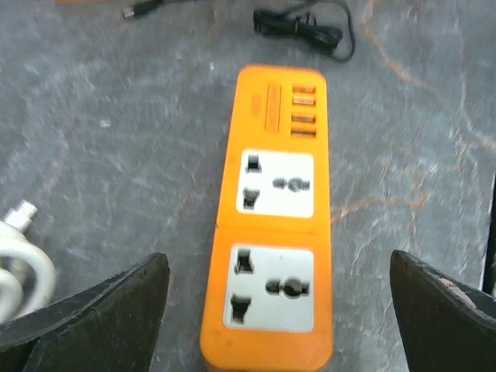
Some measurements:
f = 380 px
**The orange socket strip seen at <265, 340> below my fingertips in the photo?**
Yes.

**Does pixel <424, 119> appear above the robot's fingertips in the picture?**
Yes.

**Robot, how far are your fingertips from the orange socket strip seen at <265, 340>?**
0.030 m away.

